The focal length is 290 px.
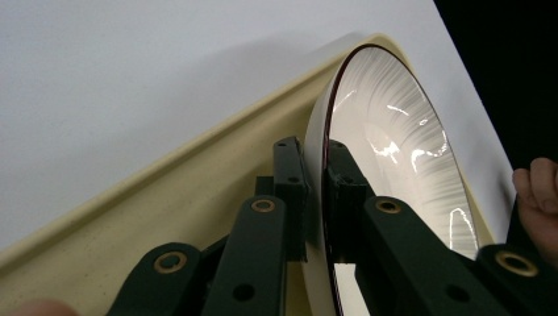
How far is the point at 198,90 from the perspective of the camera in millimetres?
122

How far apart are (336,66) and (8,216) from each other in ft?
0.554

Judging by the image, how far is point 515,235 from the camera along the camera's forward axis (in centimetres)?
33.4

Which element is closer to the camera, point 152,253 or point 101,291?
point 152,253

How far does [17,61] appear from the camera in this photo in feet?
0.285

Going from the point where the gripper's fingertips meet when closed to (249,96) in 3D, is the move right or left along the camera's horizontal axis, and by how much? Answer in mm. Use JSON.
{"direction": "left", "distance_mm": 24}

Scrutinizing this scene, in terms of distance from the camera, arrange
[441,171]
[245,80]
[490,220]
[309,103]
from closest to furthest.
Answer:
[245,80] → [309,103] → [441,171] → [490,220]

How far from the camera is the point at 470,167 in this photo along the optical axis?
299 mm

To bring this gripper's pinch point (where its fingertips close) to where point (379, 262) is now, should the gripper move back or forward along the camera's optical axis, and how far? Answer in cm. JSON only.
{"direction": "back", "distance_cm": 4.3}

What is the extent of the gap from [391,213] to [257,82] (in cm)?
9.7

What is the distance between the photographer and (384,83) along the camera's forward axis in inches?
6.85

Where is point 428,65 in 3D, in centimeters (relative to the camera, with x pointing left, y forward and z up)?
(-15.3, 29.1, 9.5)

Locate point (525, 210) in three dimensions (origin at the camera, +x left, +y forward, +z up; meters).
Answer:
(-0.283, 0.325, -0.060)

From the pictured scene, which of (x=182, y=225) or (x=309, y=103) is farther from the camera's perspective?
(x=309, y=103)

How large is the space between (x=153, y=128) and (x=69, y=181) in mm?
32

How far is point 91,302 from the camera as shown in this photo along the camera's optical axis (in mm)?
83

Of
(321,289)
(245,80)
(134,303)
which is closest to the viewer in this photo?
(134,303)

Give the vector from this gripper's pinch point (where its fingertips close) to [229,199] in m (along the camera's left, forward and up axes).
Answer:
(0.030, 0.005, -0.015)

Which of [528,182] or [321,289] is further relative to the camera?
[528,182]

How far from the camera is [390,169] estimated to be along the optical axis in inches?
7.51

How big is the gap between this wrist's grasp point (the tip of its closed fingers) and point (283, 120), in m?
0.040

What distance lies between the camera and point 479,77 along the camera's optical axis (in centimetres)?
36.4

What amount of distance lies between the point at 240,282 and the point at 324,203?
0.040 m

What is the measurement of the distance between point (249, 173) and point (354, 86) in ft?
0.279

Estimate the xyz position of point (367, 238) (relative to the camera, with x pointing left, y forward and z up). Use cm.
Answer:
(-2.2, 7.0, -2.0)

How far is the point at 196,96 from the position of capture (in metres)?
0.121

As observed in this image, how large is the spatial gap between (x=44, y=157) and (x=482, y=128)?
16.32 inches
